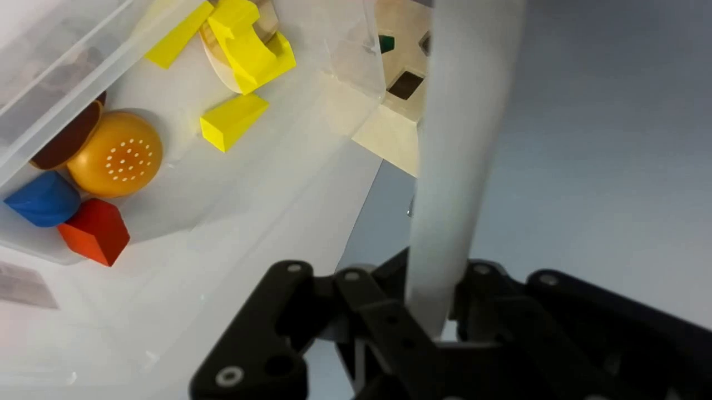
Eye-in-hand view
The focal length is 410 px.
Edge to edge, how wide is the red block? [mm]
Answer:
About 48 millimeters.
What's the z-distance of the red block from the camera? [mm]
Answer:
About 313 millimeters.
